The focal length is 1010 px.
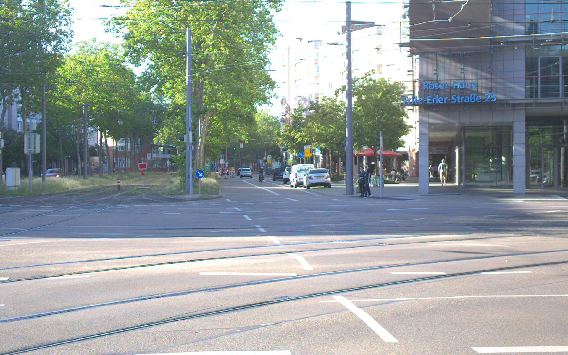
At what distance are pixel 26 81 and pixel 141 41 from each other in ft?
40.3

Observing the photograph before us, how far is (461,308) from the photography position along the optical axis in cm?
1102

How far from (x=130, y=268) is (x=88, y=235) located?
26.1 feet

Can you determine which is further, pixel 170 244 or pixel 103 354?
pixel 170 244

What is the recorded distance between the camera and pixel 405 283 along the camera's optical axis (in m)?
13.8

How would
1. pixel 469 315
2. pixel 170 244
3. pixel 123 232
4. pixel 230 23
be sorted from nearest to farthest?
pixel 469 315 → pixel 170 244 → pixel 123 232 → pixel 230 23

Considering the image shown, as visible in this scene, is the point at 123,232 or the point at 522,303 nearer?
the point at 522,303

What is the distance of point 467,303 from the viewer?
1146cm

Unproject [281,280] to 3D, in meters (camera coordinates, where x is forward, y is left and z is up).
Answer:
(14.23, 0.00, -1.48)

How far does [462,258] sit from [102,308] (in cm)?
792

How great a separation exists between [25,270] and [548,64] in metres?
42.9

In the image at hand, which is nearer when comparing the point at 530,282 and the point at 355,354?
the point at 355,354

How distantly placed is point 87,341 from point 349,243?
39.0 feet

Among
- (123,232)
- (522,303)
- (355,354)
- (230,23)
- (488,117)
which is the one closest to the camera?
(355,354)

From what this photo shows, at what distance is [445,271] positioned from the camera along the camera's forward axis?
50.2 ft

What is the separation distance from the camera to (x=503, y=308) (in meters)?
11.1

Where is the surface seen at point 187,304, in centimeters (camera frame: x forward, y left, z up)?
(1164, 108, -149)

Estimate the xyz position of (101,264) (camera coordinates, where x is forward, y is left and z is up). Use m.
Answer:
(16.61, 2.97, -1.48)

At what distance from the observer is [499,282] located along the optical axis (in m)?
13.8

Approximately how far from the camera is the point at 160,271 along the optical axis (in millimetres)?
15419

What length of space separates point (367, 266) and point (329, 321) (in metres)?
5.67

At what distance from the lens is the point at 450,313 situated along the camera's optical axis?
10.7 meters

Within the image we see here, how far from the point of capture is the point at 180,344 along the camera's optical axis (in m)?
9.04
